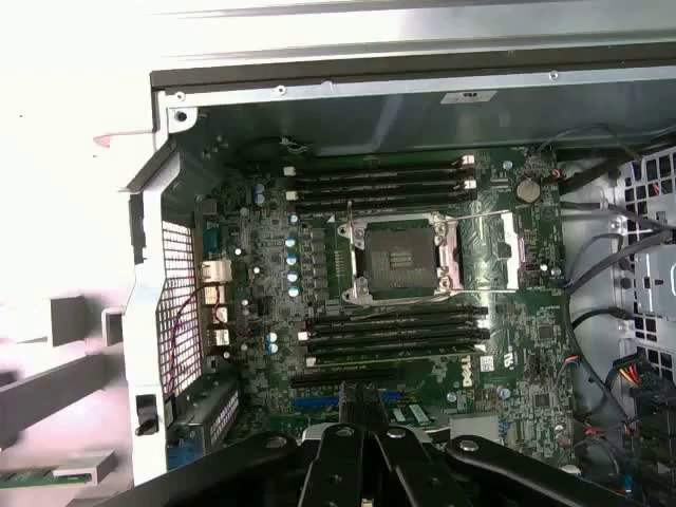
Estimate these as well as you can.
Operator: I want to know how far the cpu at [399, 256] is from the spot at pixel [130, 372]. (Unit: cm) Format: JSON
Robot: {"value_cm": 22.2}
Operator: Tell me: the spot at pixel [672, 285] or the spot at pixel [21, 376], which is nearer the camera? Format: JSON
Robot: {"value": "spot at pixel [672, 285]"}
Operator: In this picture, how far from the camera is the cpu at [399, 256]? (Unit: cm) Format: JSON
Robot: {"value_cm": 35.1}
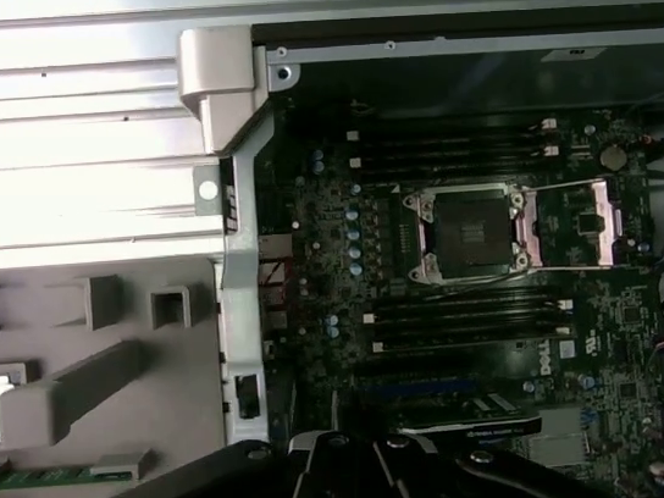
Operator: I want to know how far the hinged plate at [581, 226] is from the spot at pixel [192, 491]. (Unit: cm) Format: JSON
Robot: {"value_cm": 35.8}
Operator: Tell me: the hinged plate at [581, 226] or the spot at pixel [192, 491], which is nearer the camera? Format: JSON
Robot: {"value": "spot at pixel [192, 491]"}
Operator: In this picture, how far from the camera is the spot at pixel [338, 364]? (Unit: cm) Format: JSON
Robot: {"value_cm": 36.4}
